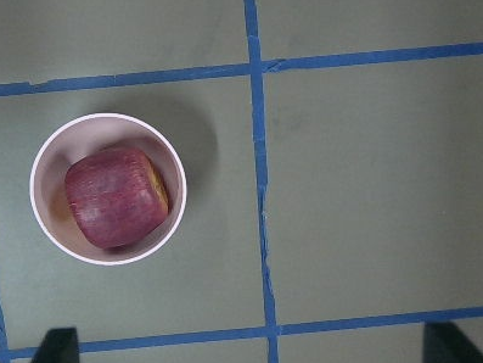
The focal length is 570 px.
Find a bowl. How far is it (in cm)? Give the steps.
Location: (90, 133)
Edges: (29, 189), (186, 189)
Span in the image = 186 - 29 = 157 px
True span ~ 11.9 cm
Depth = focal length * true span / span in the image = 570 * 11.9 / 157 = 43.2 cm
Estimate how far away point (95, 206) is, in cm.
43.0
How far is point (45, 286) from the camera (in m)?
0.50
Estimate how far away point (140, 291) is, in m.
0.50
